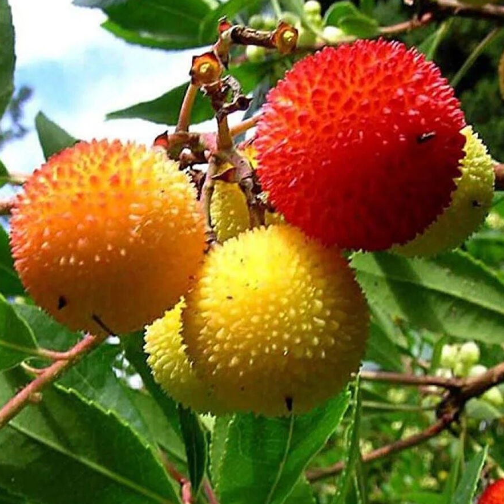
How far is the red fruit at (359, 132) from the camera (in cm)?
8.7
